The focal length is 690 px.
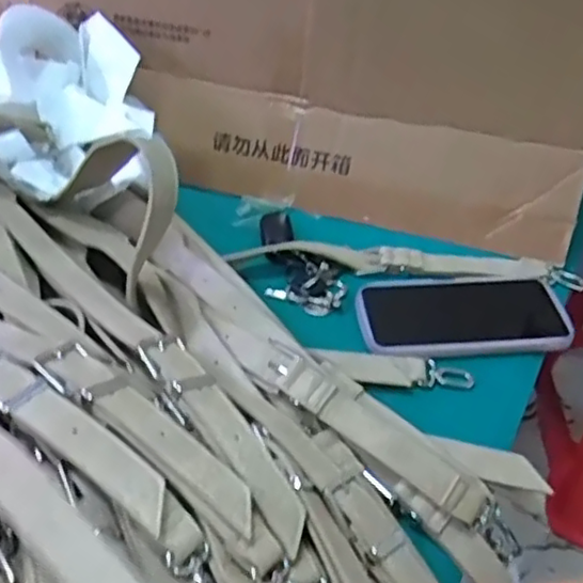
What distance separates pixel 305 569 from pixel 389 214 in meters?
0.41

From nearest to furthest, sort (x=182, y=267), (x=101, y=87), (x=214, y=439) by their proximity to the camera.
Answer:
(x=214, y=439), (x=182, y=267), (x=101, y=87)

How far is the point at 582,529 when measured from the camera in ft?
3.91

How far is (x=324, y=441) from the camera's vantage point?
44.5 cm

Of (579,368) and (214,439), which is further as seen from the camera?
(579,368)

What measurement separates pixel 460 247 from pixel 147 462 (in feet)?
1.29

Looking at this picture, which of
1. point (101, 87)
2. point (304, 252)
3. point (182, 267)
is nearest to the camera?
point (182, 267)

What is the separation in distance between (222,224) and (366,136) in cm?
17.0

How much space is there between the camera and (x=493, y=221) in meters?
0.65

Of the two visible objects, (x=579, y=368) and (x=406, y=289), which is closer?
(x=406, y=289)

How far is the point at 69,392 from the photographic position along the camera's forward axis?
1.274 ft

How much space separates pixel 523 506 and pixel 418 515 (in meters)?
0.09

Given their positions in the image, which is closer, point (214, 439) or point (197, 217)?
point (214, 439)

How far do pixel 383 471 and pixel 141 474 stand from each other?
0.523 feet

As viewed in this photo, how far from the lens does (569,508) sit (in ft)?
3.86

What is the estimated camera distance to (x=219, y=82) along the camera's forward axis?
0.73 meters

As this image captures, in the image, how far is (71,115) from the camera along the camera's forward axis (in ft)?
2.18

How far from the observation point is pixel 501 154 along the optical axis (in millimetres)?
618

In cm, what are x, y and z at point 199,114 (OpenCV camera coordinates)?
(-9.7, -18.6, 72.1)

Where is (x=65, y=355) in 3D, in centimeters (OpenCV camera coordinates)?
(-13.4, 3.8, 41.2)

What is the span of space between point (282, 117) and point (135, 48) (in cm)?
16.5

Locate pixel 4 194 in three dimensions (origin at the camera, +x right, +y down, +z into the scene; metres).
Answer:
(-0.256, -0.086, 0.616)

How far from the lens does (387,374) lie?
1.700ft
